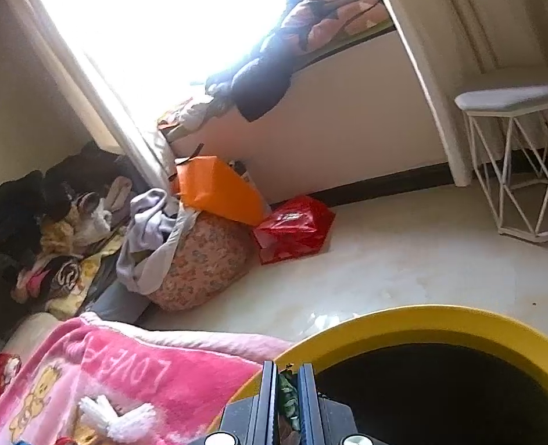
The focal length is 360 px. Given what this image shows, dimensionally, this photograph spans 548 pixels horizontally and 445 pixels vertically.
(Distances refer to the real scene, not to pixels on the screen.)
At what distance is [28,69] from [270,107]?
85.42 inches

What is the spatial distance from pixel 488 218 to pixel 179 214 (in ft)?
3.995

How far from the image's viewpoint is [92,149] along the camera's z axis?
1.927 meters

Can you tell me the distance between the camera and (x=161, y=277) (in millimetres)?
1483

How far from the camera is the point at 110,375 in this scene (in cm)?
43.2

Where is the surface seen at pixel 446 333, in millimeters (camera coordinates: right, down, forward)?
(114, 69, 207)

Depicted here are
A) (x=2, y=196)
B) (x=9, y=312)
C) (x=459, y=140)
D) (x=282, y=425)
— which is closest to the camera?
(x=282, y=425)

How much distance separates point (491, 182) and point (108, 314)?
1.733 meters

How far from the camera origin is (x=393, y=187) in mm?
1465

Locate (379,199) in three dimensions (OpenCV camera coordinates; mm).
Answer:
(456, -109, 1509)

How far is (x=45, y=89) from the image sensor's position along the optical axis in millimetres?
2230

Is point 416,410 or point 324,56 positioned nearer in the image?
point 416,410

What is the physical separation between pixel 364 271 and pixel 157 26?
192.7 cm

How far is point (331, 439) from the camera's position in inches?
2.94

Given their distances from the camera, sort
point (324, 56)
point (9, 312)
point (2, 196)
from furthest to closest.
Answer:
point (9, 312)
point (2, 196)
point (324, 56)

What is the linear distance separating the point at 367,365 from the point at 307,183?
1449 mm

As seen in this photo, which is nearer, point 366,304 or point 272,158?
point 366,304

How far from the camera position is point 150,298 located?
62.33 inches

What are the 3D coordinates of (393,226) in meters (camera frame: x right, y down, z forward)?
(0.446, 0.007, 1.294)

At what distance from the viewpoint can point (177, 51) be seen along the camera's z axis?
199.6 cm

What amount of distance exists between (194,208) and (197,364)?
3.907 ft

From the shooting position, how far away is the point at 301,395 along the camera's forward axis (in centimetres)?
9.6

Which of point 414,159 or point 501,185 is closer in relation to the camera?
point 501,185
